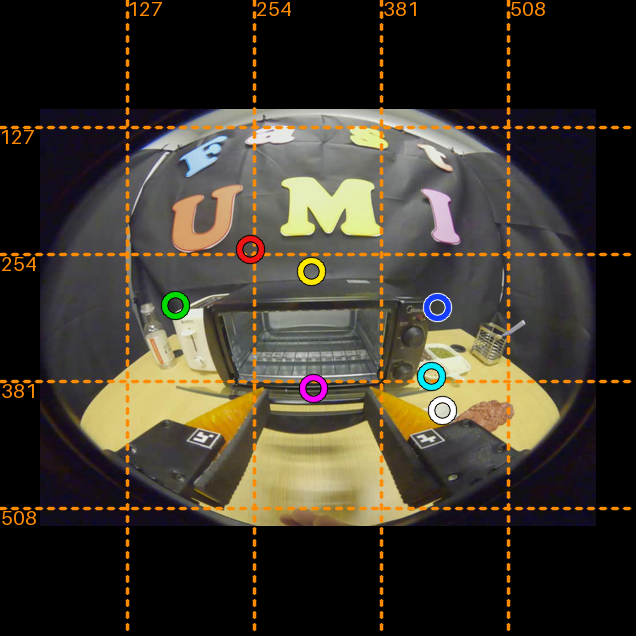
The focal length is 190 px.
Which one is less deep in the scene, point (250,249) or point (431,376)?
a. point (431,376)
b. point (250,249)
a. point (431,376)
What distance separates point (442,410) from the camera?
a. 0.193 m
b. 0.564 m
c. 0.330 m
a. 0.193 m
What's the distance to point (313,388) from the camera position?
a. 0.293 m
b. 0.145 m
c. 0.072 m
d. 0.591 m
a. 0.293 m
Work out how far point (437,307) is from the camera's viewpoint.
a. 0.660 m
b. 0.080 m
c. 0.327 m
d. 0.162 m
a. 0.660 m
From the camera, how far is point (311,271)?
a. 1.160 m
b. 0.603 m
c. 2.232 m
b. 0.603 m
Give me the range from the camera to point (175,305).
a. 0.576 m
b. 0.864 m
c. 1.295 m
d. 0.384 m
a. 0.576 m
